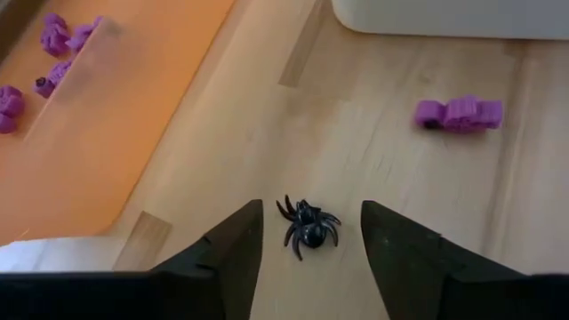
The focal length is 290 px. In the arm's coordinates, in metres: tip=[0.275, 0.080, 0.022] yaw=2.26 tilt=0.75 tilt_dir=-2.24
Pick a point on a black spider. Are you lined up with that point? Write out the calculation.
Black spider: at (311, 227)
Where the gripper would land if it went straight down: (320, 224)
Gap right in the picture ~ -0.005 m
Gap up in the picture ~ -0.001 m
Picture right, in the arm's axes = (cos(yaw), sin(yaw)) = (cos(2.26), sin(2.26)) = (-0.636, 0.772)
Picture up, in the arm's axes = (-sin(yaw), cos(yaw)) = (-0.772, -0.636)
Move = gap right * picture right + gap up * picture up = -0.005 * (-0.636, 0.772) + (-0.001) * (-0.772, -0.636) = (0.004, -0.003) m
New position = tip + move = (0.275, 0.080) + (0.004, -0.003) = (0.279, 0.077) m
Distance to move = sqrt(0.004**2 + (-0.003)**2) = 0.005 m
Lined up (within 0.02 m)? 0.005 < 0.02, so yes
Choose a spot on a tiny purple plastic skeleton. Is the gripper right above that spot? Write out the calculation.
Tiny purple plastic skeleton: at (468, 115)
Where the gripper would land if it went straight down: (320, 224)
Gap right in the picture ~ 0.067 m
Gap up in the picture ~ 0.042 m
Picture right, in the arm's axes = (cos(yaw), sin(yaw)) = (cos(2.26), sin(2.26)) = (-0.636, 0.772)
Picture up, in the arm's axes = (-sin(yaw), cos(yaw)) = (-0.772, -0.636)
Move = gap right * picture right + gap up * picture up = 0.067 * (-0.636, 0.772) + 0.042 * (-0.772, -0.636) = (-0.075, 0.025) m
New position = tip + move = (0.275, 0.080) + (-0.075, 0.025) = (0.200, 0.105) m
Distance to move = sqrt((-0.075)**2 + 0.025**2) = 0.079 m
Lined up (within 0.02 m)? 0.079 >= 0.02, so no
